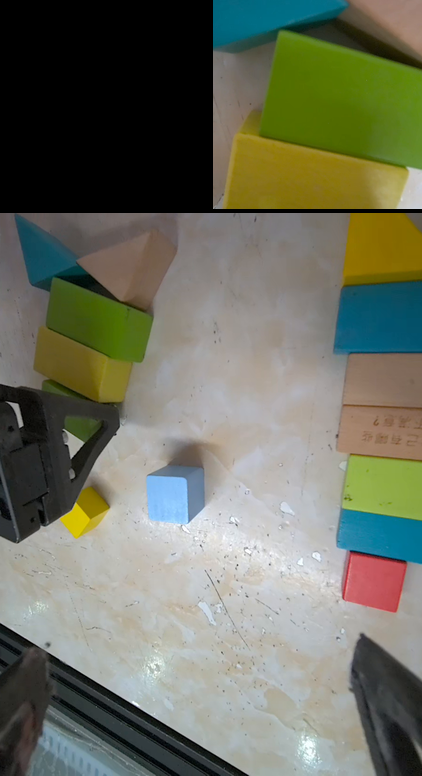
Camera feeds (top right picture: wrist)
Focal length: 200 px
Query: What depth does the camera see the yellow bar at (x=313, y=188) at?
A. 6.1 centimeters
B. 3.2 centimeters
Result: A
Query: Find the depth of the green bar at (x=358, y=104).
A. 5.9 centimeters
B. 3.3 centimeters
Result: A
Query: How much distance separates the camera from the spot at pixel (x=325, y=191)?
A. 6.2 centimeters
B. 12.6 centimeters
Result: A
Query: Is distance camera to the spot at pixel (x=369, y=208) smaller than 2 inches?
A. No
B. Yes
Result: A
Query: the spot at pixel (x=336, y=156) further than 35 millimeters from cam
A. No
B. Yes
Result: B
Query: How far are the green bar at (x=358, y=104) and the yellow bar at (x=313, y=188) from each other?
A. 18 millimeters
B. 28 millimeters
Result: B
